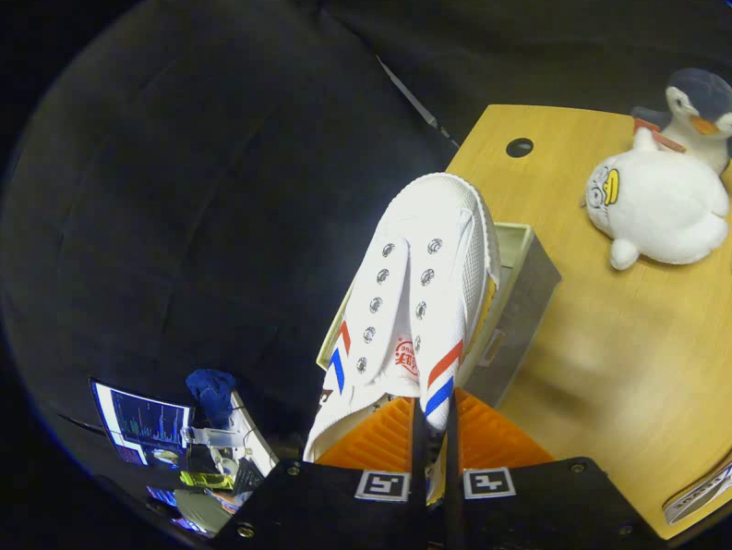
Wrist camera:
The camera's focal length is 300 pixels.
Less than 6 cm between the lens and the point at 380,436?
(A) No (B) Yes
A
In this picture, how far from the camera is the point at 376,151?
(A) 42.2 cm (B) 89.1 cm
B
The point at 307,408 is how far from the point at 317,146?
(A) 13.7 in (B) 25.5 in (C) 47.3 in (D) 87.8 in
C
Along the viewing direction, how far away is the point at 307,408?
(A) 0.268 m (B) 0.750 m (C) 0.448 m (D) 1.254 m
D
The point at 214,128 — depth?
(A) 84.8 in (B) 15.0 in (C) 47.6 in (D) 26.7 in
D
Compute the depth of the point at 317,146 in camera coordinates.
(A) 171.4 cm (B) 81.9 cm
B
